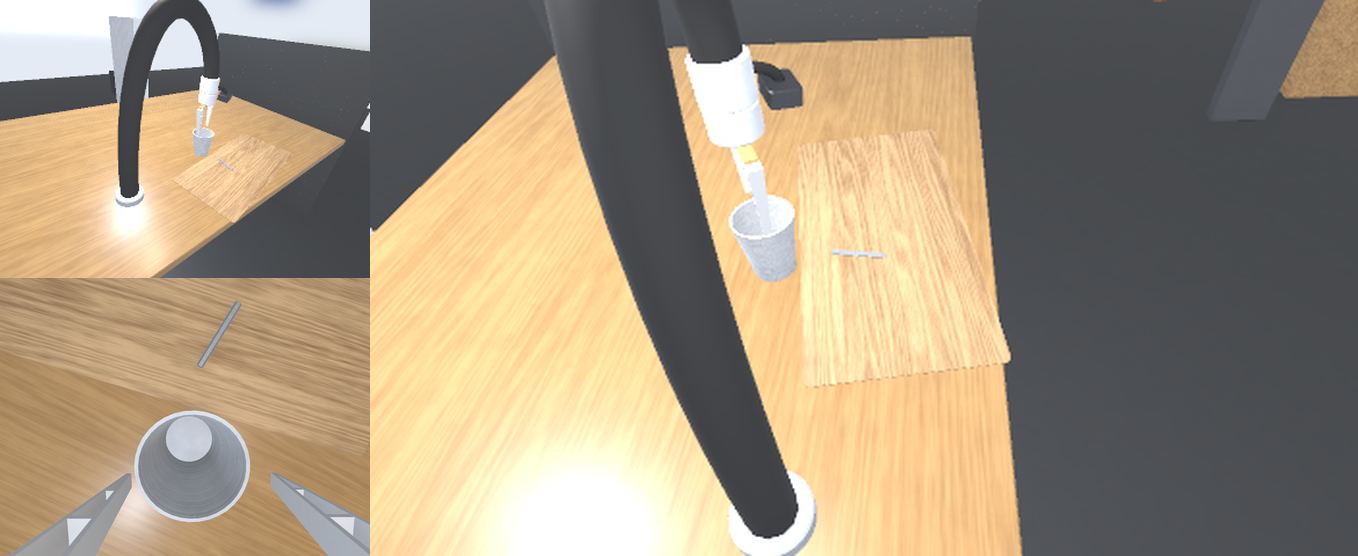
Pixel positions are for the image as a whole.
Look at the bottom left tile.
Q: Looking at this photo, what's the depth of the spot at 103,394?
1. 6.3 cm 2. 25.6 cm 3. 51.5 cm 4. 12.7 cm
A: 2
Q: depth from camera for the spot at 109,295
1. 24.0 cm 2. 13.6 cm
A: 1
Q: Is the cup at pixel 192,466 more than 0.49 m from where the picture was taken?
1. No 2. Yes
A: 1
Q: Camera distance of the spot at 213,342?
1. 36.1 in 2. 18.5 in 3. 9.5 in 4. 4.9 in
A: 3
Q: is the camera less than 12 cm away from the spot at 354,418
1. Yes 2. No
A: 2
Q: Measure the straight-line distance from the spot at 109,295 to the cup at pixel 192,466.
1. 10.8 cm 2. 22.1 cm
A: 2
